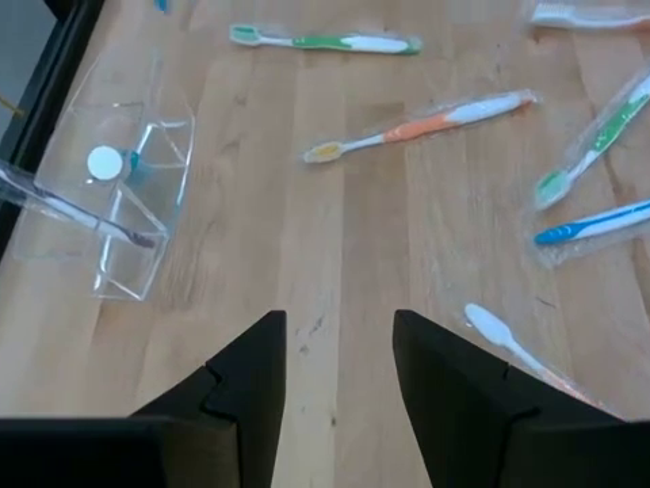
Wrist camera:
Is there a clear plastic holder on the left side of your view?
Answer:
Yes, a clear plastic holder is on the left side.
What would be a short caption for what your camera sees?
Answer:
Wrapped toothbrushes scattered on a wooden table
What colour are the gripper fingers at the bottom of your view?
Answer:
The gripper fingers are black.
Which has the lower depth value, pixel 614,231 or pixel 23,267?
Answer:
pixel 614,231
For my depth test, please say which of the white-capped teal tube at 109,164 and pixel 297,163 is the farther object.
Answer:
pixel 297,163
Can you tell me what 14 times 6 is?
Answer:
14 times 6 is 84.
Which has the larger depth value, pixel 523,378 or pixel 118,243?
Answer:
pixel 118,243
